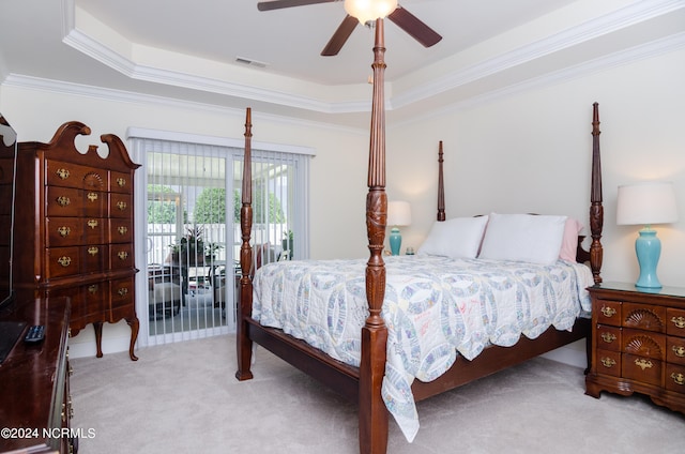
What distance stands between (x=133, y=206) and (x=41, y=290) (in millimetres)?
1034

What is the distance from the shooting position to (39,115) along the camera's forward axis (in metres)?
3.38

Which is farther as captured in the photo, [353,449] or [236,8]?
[236,8]

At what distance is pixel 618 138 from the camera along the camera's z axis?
3.00 m

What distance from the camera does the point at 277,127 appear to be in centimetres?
458

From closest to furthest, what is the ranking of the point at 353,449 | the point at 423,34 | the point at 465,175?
the point at 353,449 → the point at 423,34 → the point at 465,175

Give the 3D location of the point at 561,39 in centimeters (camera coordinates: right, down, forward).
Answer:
(161, -138, 291)

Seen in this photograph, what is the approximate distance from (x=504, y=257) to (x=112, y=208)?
319 centimetres

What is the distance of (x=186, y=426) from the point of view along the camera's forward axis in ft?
7.34

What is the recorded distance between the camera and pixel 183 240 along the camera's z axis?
3980mm

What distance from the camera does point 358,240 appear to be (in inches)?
206

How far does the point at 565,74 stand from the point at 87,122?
417 cm

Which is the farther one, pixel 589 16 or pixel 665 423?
pixel 589 16

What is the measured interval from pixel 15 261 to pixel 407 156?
3865mm

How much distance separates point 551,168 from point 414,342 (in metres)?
2.40

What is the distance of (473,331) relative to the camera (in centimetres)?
208

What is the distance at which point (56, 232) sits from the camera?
9.28ft

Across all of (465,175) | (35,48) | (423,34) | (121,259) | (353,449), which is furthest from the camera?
(465,175)

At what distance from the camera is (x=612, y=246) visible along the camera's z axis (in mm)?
3006

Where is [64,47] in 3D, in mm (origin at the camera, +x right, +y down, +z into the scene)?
(-1965, -1268, 2807)

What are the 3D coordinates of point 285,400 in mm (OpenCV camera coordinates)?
(-370, 1123, 2562)

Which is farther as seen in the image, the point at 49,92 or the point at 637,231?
the point at 49,92

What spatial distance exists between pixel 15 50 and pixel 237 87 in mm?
1669
